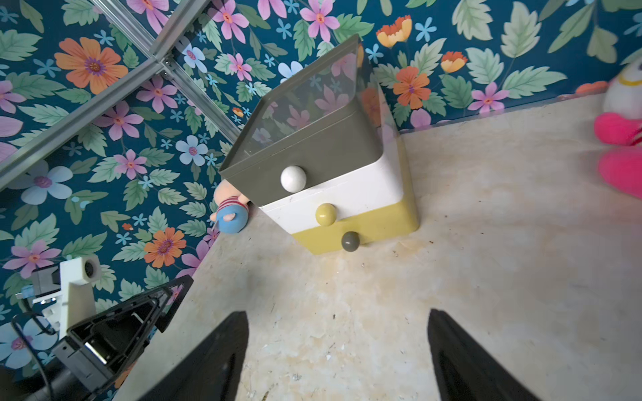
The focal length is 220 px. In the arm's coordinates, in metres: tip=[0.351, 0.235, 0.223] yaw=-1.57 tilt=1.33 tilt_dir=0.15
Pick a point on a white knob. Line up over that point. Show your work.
White knob: pixel (293, 177)
Going straight down, the gripper lands at: (445, 400)
Gap right in the image ≈ -0.066 m
Gap up in the image ≈ 0.161 m
Image right, in the arm's axes = (cos(yaw), sin(yaw)) = (cos(-1.57), sin(-1.57)) = (0.001, -1.000)
Image up, in the arm's axes = (-sin(yaw), cos(yaw)) = (1.000, 0.001)
Move = gap right × image right + gap up × image up = -0.066 × (0.001, -1.000) + 0.161 × (1.000, 0.001) = (0.161, 0.066) m
New position = tip + move = (0.351, 0.235) + (0.161, 0.066) = (0.512, 0.301) m
Length of the move = √(0.161² + 0.066²) = 0.174 m
Lined up before moving (within 0.02 m)? 0.174 ≥ 0.02, so no
